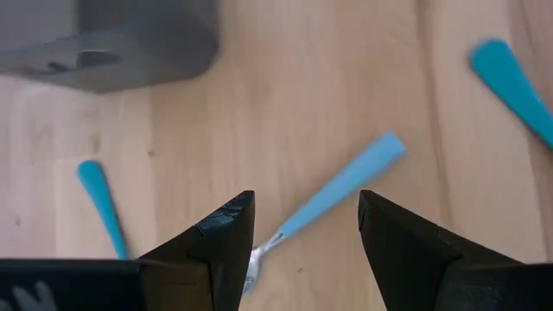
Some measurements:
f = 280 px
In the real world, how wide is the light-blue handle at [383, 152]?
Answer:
1.4 cm.
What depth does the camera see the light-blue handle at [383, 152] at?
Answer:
16.2 cm.
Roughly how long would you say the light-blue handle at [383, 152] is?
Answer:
9.1 cm.
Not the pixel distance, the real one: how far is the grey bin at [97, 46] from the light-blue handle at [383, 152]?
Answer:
16.1 cm.
